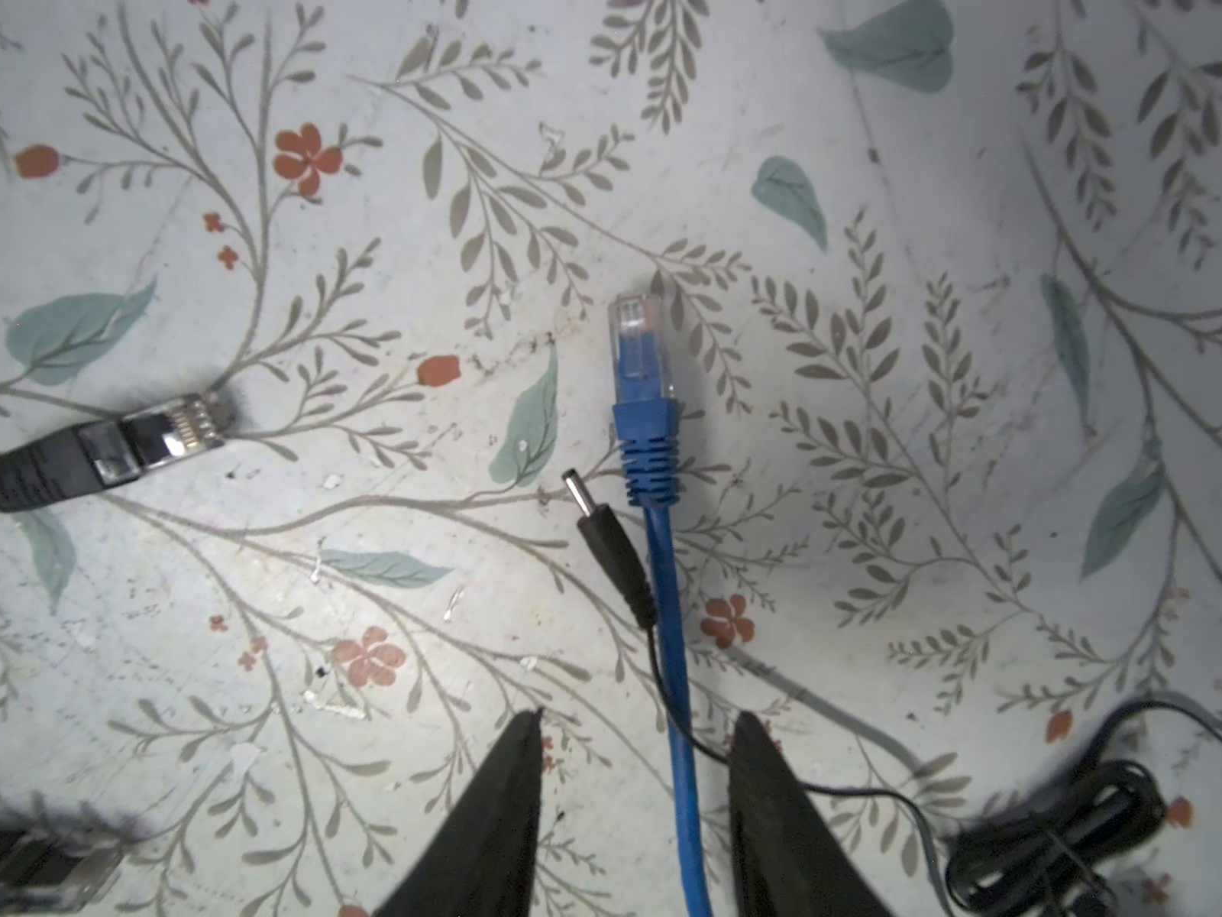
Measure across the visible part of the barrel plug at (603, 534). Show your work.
Real span ~ 4.0 cm
Opposite edges: (568, 470), (654, 625)
Apparent span = sqrt((654 - 568)**2 + (625 - 470)**2) = 177 px
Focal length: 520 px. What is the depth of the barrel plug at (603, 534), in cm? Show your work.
Depth = focal length * real span / apparent span = 520 * 4.0 / 177 = 11.8 cm
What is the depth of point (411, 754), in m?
0.132
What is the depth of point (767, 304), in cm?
12.3
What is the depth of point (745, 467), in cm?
12.9
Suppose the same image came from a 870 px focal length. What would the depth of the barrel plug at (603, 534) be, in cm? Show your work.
Depth = focal length * real span / apparent span = 870 * 4.0 / 177 = 19.7 cm
